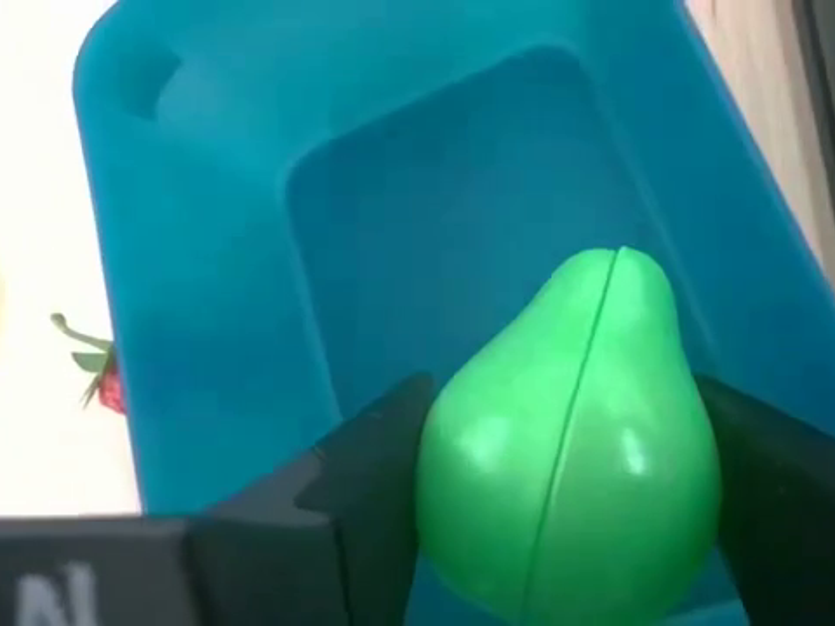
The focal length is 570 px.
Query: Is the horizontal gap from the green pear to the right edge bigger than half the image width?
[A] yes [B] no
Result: B
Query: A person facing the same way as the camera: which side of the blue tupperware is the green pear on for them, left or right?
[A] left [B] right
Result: B
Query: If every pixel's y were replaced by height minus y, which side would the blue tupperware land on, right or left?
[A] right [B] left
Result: B
